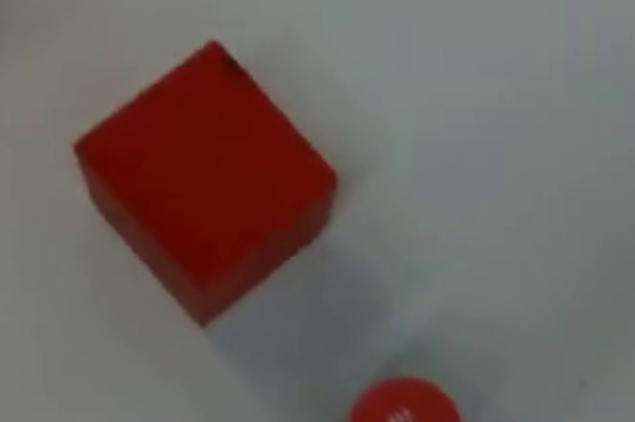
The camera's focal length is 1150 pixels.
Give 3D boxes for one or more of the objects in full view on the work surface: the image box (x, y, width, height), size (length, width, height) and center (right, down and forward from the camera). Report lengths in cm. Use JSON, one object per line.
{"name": "red cube", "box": [76, 42, 261, 283], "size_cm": [5.3, 5.1, 4.9], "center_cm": [-3.0, -0.2, 32.9]}

